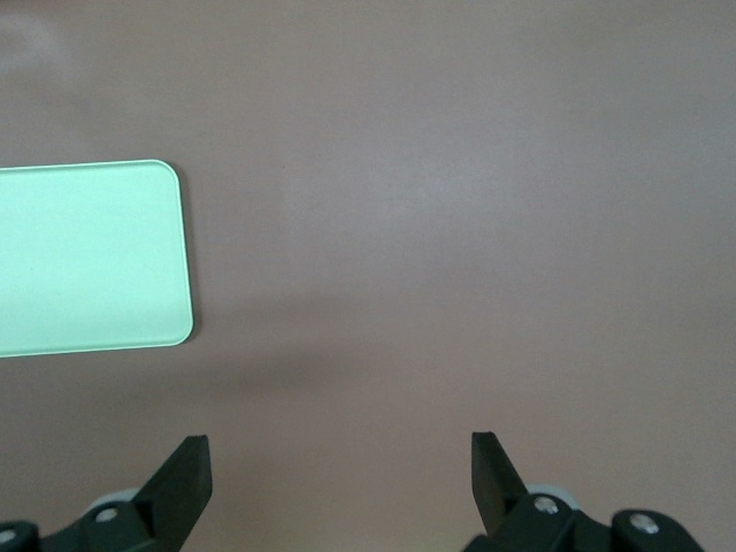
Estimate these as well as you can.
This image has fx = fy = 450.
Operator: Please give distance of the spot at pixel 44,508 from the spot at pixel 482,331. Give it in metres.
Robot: That's roughly 0.716 m.
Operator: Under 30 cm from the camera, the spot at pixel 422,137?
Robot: no
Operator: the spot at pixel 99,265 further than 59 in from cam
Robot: no
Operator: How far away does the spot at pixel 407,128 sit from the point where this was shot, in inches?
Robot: About 24.9 in.
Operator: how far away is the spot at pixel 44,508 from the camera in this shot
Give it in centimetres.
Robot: 67.1 cm from the camera.
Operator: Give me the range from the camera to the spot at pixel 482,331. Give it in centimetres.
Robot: Estimated at 66.4 cm.
